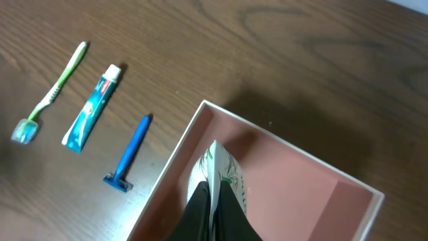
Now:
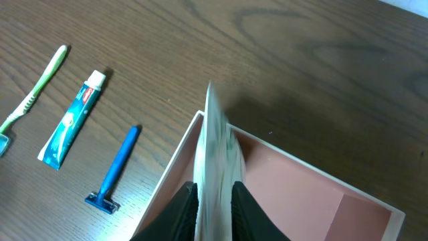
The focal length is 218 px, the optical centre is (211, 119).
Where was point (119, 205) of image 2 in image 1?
[132, 185]
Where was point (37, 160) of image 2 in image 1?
[61, 144]
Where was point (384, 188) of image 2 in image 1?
[376, 176]
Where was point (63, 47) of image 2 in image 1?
[83, 43]
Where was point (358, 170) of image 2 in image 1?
[352, 159]
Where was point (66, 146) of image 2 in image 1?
[86, 132]
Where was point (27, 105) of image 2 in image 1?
[52, 95]
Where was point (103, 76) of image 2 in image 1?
[119, 70]
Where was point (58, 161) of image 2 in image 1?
[79, 145]
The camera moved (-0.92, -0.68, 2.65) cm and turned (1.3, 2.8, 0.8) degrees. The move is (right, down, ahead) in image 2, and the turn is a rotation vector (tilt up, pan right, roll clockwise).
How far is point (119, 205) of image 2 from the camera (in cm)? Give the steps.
In image 1: (132, 185)
Lens distortion: small
With the camera's turn undone = (132, 185) rotated by (-1.3, -2.8, -0.8) degrees = (120, 193)
Shift in y = 193 - 205 = -12 px
Pixels from centre = 193 - 119 = 74 px
Depth = (focal length * move down - pixels from centre * move ahead) / shift = (218 * (-0.68) - 74 * 2.65) / (-12) = (-148.24 - 196.1) / (-12) = -344.34 / (-12) = 28.7 cm
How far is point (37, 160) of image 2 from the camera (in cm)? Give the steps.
In image 1: (61, 144)
Lens distortion: small
With the camera's turn undone = (61, 144) rotated by (-1.3, -2.8, -0.8) degrees = (45, 152)
Shift in x = 45 - 37 = 8 px, too small to triangulate
Estimated depth: about 30.0 cm
